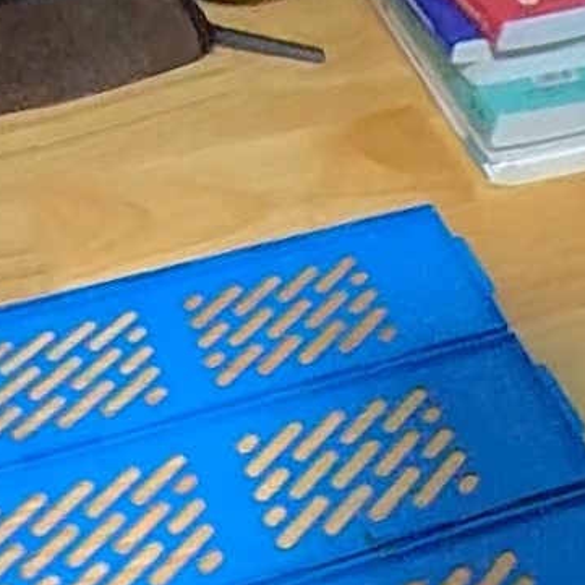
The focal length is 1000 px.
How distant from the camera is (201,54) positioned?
0.549 meters

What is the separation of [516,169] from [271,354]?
0.153 m

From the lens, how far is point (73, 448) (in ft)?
1.268

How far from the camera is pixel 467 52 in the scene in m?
0.453

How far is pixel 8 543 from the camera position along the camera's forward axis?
1.171 feet

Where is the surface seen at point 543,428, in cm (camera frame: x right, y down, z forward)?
(9.8, 5.3, 38.9)

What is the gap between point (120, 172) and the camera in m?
0.491

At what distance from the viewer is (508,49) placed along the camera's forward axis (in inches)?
17.58

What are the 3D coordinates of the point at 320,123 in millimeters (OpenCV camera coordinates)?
(14, -86, 521)

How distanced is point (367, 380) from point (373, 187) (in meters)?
0.115

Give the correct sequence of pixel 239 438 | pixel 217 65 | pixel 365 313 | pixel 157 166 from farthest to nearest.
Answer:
pixel 217 65 → pixel 157 166 → pixel 365 313 → pixel 239 438

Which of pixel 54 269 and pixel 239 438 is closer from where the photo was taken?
pixel 239 438

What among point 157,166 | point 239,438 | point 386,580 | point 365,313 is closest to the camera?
point 386,580

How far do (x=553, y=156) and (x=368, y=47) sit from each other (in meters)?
0.130

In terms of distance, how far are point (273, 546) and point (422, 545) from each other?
2.16 inches

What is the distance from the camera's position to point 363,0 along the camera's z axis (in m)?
0.578

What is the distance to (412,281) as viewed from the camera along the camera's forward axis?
44.5cm

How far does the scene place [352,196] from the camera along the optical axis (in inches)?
18.98

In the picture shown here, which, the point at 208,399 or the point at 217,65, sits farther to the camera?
the point at 217,65

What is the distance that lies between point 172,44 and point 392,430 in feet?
0.851

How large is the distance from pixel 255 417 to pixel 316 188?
137 mm

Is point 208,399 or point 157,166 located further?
point 157,166

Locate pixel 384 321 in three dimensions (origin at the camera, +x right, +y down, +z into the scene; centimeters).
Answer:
(4.0, 1.3, 43.1)
